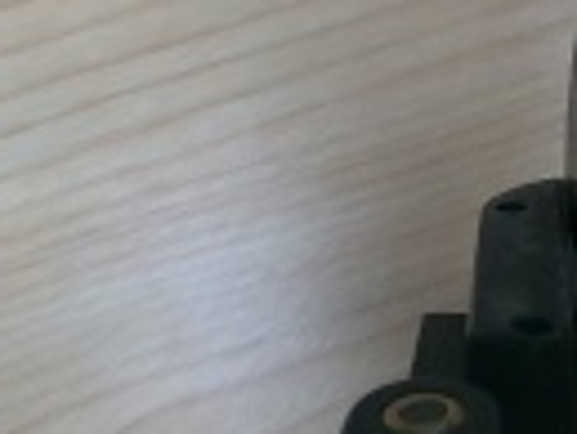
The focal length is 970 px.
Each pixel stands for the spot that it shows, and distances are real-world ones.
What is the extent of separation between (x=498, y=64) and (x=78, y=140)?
58 mm

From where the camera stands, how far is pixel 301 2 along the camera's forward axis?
13.2 centimetres

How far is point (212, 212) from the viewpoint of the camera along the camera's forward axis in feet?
0.468

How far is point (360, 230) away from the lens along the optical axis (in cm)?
14.1

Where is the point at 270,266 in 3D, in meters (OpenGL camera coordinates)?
(-0.002, -0.007, -0.144)

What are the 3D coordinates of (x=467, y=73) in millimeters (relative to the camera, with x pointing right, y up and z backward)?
(25, 20, -133)

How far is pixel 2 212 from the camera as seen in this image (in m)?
0.146

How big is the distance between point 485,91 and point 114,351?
66 mm

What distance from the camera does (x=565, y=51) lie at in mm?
130

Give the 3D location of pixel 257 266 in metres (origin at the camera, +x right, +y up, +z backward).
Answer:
(-0.004, -0.007, -0.144)

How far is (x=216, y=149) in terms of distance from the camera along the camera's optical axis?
0.459 ft

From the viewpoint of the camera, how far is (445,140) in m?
0.136

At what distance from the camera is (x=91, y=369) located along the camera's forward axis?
152 millimetres

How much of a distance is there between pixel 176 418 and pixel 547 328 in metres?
0.087

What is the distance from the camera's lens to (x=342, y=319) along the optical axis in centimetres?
14.5

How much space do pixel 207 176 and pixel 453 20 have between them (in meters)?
0.040

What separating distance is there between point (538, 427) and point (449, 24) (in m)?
0.069
